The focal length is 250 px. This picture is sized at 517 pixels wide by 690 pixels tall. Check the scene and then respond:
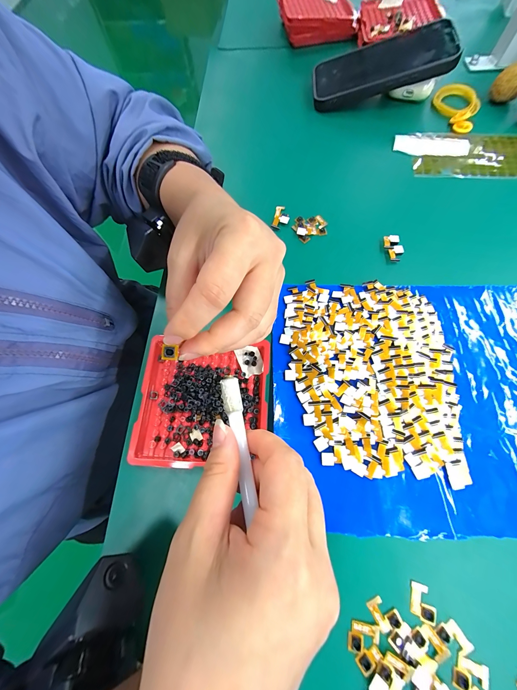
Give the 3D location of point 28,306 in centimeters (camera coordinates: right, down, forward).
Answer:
(-16.1, -2.7, 17.3)

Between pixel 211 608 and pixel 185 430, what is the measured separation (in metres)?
0.12

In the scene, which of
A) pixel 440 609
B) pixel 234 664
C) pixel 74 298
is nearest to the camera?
pixel 234 664

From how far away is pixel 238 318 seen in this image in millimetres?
132

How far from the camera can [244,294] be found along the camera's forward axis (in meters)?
0.13

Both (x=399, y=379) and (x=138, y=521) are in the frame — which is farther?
(x=399, y=379)

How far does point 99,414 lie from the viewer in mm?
223

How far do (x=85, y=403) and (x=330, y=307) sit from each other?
0.737ft

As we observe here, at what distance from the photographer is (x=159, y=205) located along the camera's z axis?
0.20 m

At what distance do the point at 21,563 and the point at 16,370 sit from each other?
0.430 ft

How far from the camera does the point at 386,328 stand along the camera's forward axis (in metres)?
0.21

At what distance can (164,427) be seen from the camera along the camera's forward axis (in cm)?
19.4

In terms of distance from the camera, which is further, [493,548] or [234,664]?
[493,548]

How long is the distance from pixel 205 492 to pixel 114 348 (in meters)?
0.16

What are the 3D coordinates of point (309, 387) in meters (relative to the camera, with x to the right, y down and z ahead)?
(0.041, 0.034, 0.199)

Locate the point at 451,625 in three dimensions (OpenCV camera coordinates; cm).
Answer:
(11.6, 16.8, 14.8)

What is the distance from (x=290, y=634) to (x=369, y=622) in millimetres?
119

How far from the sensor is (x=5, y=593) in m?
0.15

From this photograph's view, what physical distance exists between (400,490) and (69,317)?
10.90 inches

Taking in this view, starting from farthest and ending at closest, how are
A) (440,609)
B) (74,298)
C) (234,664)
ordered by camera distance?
1. (74,298)
2. (440,609)
3. (234,664)

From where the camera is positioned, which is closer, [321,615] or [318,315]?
[321,615]

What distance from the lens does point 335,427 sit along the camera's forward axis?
190 mm

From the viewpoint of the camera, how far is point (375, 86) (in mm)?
295
